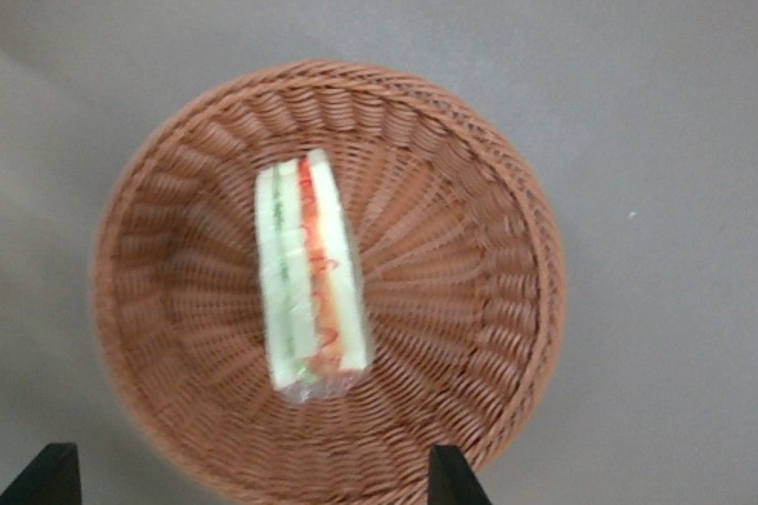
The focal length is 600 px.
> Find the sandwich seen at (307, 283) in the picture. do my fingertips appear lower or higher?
lower
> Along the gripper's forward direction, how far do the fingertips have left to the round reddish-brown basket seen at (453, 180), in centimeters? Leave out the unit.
23.9
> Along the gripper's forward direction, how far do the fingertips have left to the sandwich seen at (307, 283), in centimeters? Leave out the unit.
15.8
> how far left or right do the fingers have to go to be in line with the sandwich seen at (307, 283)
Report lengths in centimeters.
1.5 to the right
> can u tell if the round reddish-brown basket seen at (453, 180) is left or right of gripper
right
